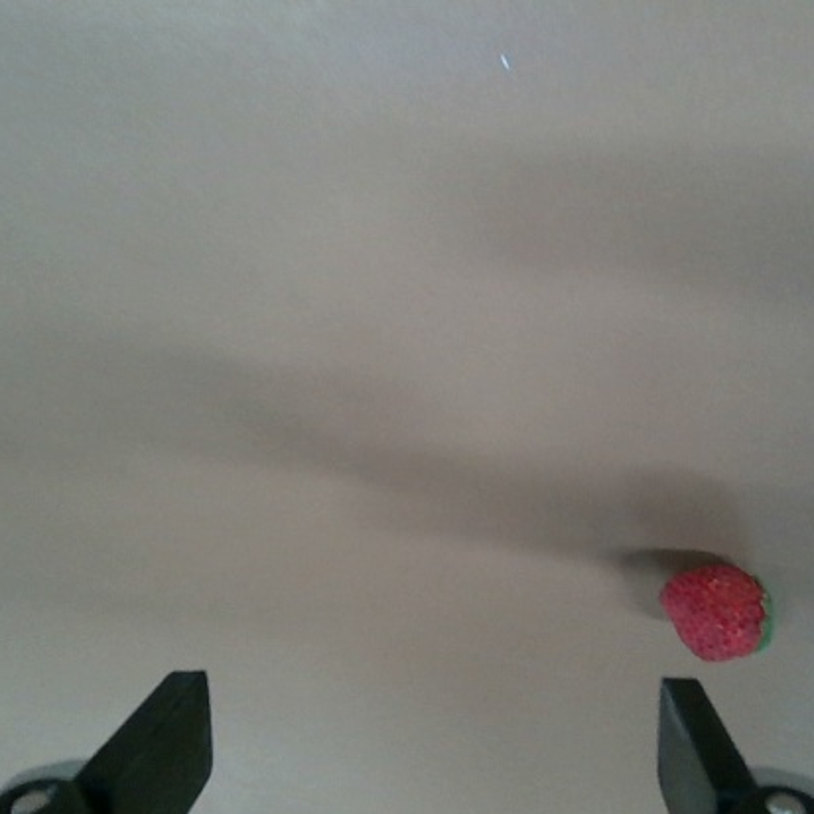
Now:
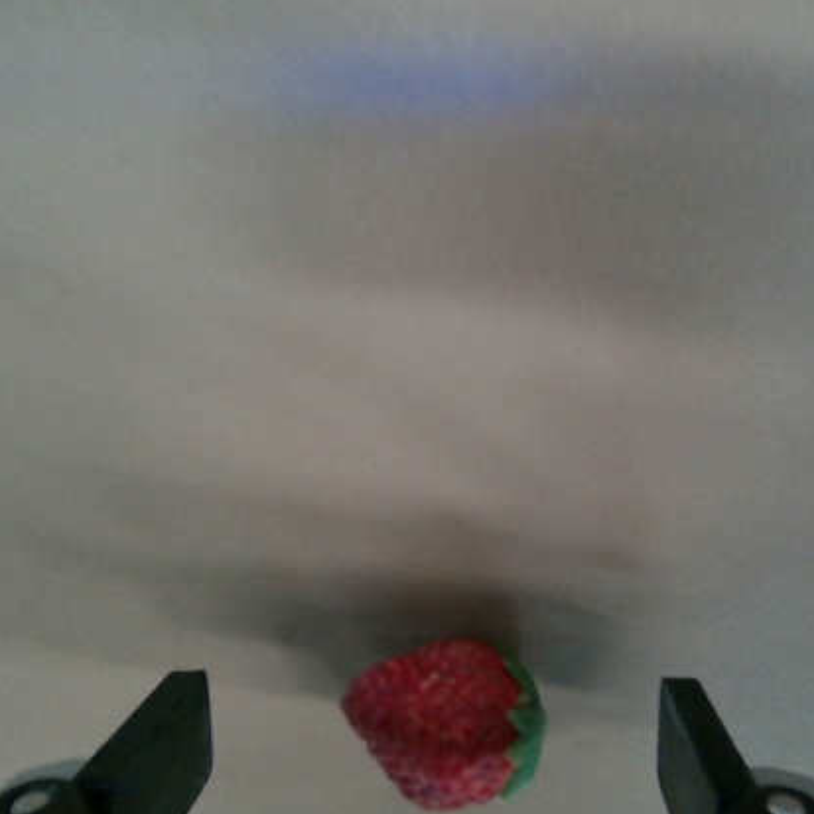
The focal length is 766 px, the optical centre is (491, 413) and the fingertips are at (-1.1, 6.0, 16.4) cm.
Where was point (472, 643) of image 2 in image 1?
[730, 564]
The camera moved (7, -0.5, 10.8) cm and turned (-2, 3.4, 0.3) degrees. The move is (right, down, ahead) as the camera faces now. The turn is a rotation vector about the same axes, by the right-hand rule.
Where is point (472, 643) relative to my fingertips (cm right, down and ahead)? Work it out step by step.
Same point in image 1: (730, 564)
Lens distortion: small
With the camera's turn undone = (730, 564) rotated by (2, -3.4, -0.3) degrees = (680, 533)
Parallax in x = 680 - 472 = 208 px
Pixels from centre = 680 - 491 = 189 px
Depth = (focal length * move right - pixels from centre * move ahead) / parallax = (766 * 7 - 189 * 10.8) / 208 = (5362 - 2041.2) / 208 = 3320.8 / 208 = 16.0 cm
Right of the camera = (x - centre x) * depth / focal length = (472 - 491) * 16.0 / 766 = -0.4 cm
Down from the camera = (y - centre y) * depth / focal length = (643 - 413) * 16.0 / 766 = 4.8 cm
From the fingertips = (right, down, depth) - fingertips = (-0.4, 4.8, 16.0) - (-1.1, 6.0, 16.4) = (0.7, -1.2, -0.4) cm
Would the fingertips close on that exact spot? maybe
